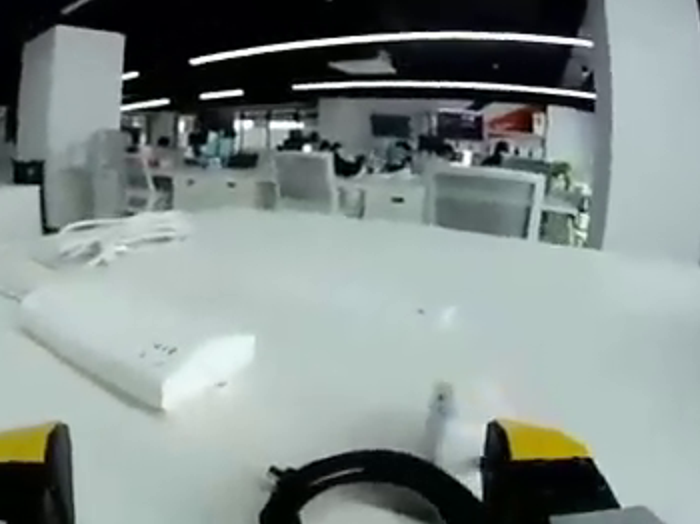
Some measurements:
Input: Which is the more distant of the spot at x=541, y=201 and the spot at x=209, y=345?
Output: spot at x=541, y=201
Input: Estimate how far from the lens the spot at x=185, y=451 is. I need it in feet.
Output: 0.6
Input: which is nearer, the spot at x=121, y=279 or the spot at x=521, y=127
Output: spot at x=121, y=279
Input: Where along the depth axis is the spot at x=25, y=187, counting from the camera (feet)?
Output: 5.6
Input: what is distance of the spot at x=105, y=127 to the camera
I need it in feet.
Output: 13.4
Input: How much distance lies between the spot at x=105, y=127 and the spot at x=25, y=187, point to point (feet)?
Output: 9.5
